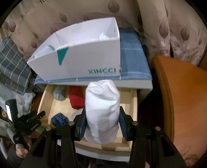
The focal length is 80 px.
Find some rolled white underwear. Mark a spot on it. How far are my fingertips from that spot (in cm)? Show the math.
Where the fingertips would meet: at (104, 109), depth ~ 12.9 cm
Rolled white underwear: at (102, 107), depth ~ 8.2 cm
Forward = object depth - fingertip depth = 8.2 - 12.9 = -4.7 cm
Right of the fingertips ~ -0.1 cm
Down from the fingertips ~ -1.6 cm
Straight-line distance = sqrt(forward**2 + right**2 + down**2) = sqrt((-4.7)**2 + (-0.1)**2 + (-1.6)**2) = 5.0 cm
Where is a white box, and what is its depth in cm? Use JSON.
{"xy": [83, 62], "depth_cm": 17.1}
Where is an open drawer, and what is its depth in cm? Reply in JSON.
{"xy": [134, 103], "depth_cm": 23.5}
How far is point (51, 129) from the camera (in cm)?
6.0
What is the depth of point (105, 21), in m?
0.238
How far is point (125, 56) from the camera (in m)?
0.249
